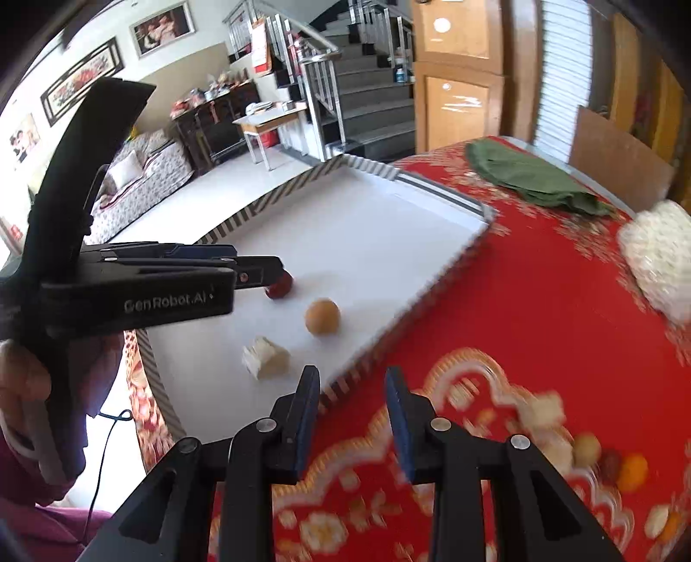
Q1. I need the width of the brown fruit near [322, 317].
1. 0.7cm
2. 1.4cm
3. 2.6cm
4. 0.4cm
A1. 3

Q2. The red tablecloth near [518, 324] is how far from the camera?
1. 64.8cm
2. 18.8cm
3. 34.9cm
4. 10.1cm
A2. 2

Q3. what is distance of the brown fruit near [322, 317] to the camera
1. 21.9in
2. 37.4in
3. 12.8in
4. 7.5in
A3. 4

